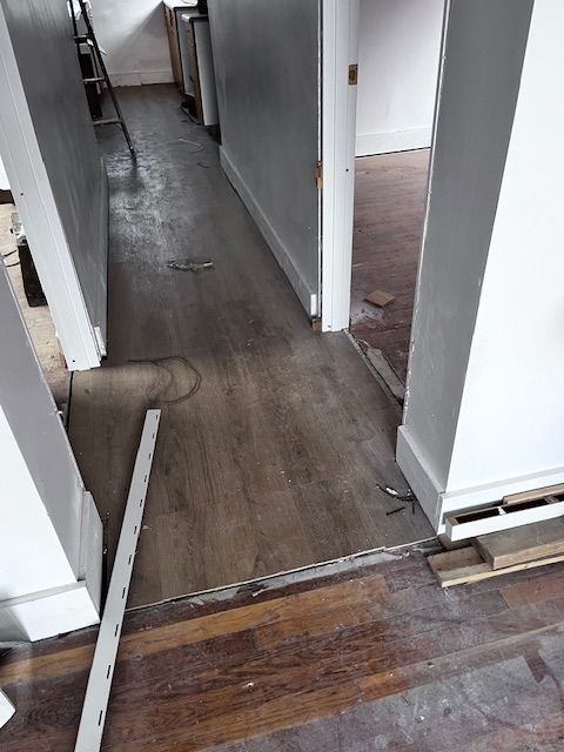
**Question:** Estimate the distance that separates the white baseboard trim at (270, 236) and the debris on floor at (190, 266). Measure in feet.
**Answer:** Around 1.6 ft.

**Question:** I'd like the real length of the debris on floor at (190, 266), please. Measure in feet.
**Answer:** 0.9 ft.

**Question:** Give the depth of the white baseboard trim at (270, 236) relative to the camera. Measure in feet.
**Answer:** About 15.7 ft from the camera.

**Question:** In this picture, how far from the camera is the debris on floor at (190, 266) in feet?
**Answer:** Its depth is about 15.6 ft.

